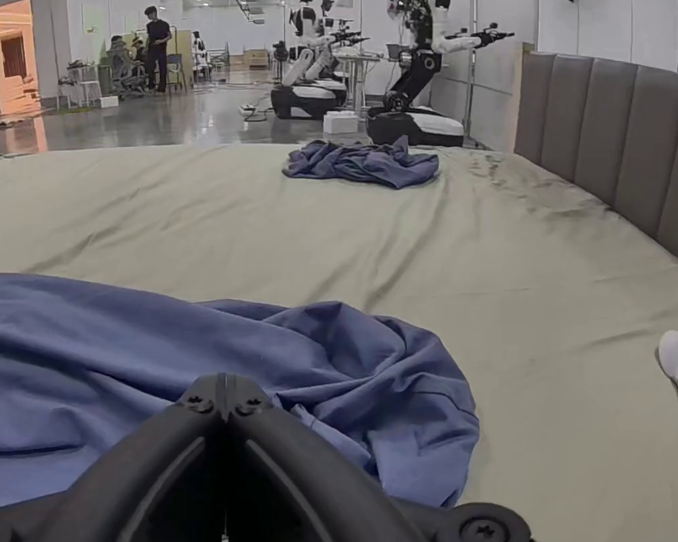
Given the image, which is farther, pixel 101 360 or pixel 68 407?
pixel 101 360

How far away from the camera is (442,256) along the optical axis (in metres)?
0.542

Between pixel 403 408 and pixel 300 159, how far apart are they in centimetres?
67.9

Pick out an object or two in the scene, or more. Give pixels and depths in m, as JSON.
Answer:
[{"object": "shirt", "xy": [71, 367], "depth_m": 0.250}]

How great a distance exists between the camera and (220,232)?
53.9 cm

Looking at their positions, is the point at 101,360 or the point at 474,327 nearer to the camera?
the point at 101,360

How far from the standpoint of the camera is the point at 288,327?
1.091 ft

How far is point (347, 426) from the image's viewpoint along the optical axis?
0.261 metres

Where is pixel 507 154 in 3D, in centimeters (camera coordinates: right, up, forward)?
(58.3, 35.9, 117.6)

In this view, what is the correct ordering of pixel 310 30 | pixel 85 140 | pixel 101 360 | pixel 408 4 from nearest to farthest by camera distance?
1. pixel 101 360
2. pixel 408 4
3. pixel 85 140
4. pixel 310 30

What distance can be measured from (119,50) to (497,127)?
6209 mm

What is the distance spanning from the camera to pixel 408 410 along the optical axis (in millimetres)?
267

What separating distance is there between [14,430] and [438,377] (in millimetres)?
327

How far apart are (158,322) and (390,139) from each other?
251.1 cm

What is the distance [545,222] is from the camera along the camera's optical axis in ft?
2.277

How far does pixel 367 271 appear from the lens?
48.7 centimetres

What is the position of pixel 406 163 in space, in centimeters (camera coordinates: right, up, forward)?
(16.4, 24.3, 86.0)

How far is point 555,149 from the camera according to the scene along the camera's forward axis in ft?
3.273
